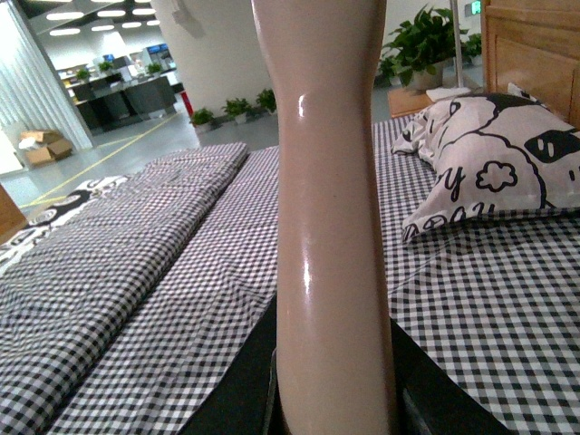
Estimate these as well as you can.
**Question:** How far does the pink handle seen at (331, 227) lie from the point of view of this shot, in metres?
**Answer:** It's about 0.078 m away.

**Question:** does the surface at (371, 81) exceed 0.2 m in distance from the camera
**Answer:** No.

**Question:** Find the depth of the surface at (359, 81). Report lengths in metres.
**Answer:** Somewhere near 0.092 m.

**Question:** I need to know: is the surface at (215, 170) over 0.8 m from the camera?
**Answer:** Yes.

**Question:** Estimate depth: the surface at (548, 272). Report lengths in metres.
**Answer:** The depth is 0.608 m.

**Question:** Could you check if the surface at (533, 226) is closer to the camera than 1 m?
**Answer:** Yes.

